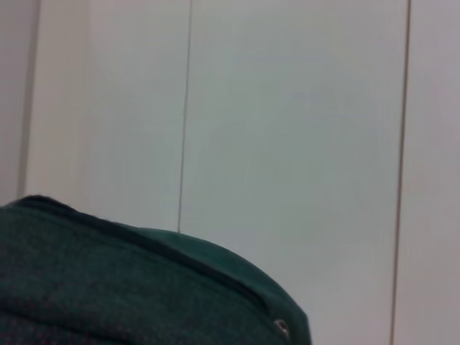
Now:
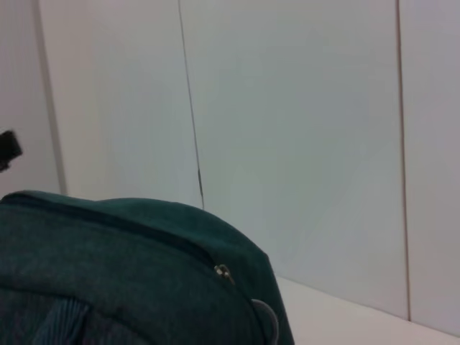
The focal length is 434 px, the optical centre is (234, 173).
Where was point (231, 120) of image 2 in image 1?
[224, 187]
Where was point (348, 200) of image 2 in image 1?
[337, 283]
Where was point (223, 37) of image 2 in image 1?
[230, 108]
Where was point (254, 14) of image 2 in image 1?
[264, 92]
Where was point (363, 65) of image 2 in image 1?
[367, 152]
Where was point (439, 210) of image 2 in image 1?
[430, 303]
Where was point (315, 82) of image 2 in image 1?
[317, 161]
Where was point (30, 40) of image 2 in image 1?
[21, 82]
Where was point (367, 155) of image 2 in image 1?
[362, 239]
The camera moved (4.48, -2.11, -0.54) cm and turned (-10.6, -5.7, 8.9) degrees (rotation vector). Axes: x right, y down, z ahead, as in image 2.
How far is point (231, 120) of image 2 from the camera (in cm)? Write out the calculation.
Match in image 1: (224, 187)
Lens distortion: small
Without the rotation = (224, 187) rotated by (10.6, 5.7, -8.9) degrees = (263, 104)
Shift in x = 263 − 231 = 32 px
Pixels from centre = 263 − 234 = 29 px
Depth = (focal length × move right − pixels from centre × move ahead) / shift = (434 × 4.48 − 29 × (-0.54)) / 32 = (1944.32 − (-15.66)) / 32 = 1959.98 / 32 = 61.2 cm
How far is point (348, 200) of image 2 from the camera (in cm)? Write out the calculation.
Match in image 1: (337, 283)
Lens distortion: small
Without the rotation = (337, 283) rotated by (10.6, 5.7, -8.9) degrees = (390, 182)
Shift in x = 390 − 348 = 42 px
Pixels from centre = 390 − 234 = 156 px
Depth = (focal length × move right − pixels from centre × move ahead) / shift = (434 × 4.48 − 156 × (-0.54)) / 42 = (1944.32 − (-84.24)) / 42 = 2028.56 / 42 = 48.3 cm
